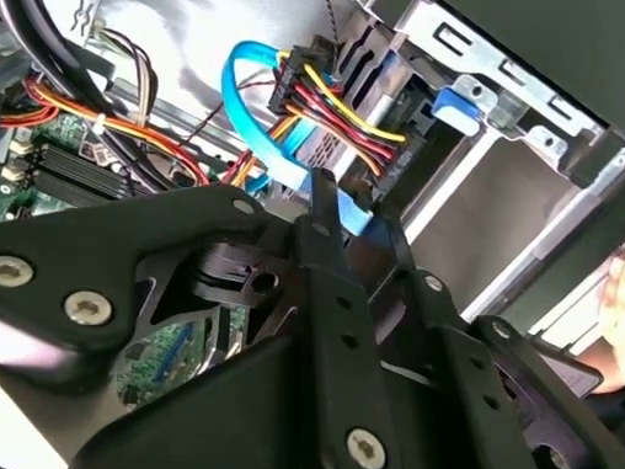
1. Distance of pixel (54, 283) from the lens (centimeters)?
Looks like 7.0cm.
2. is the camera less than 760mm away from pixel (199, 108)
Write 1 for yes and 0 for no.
1
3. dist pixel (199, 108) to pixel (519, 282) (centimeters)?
About 22.5cm, straight-line.
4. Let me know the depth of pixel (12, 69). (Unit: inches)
Depth: 9.9in.
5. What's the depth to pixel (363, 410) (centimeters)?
Estimated at 7.0cm.
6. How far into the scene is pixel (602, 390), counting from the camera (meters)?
Roughly 0.528m.
